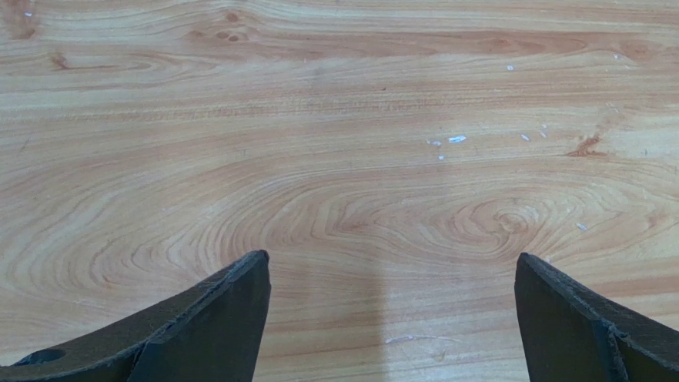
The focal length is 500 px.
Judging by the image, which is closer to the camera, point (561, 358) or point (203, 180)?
point (561, 358)

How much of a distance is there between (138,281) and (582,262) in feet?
0.686

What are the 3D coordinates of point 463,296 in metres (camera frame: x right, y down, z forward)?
(0.059, 0.050, 0.231)

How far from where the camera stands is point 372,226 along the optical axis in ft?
0.771

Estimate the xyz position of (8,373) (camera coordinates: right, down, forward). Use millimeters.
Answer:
(-40, 22, 64)

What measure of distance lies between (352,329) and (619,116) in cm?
18.9

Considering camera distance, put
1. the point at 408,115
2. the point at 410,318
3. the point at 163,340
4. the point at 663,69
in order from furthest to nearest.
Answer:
the point at 663,69 → the point at 408,115 → the point at 410,318 → the point at 163,340

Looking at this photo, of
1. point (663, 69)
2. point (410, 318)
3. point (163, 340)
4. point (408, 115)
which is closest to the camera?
point (163, 340)

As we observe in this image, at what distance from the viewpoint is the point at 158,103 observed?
23.9cm

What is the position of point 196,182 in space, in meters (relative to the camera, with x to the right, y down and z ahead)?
(-0.063, -0.004, 0.231)

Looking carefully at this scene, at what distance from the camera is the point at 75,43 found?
9.49 inches

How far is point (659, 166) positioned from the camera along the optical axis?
0.262m

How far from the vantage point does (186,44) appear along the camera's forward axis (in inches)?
9.74

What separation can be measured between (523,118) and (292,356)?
6.56 inches

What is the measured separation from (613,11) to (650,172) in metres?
0.100

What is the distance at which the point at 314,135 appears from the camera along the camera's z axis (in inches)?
9.56

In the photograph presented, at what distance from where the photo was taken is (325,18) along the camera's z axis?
260 mm

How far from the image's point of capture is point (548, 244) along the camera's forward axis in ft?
0.796

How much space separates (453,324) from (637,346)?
6.18 inches

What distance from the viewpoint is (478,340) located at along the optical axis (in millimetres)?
227

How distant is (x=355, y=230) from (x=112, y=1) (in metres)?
0.157

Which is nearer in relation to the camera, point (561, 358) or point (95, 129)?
point (561, 358)

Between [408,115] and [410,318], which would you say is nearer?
[410,318]
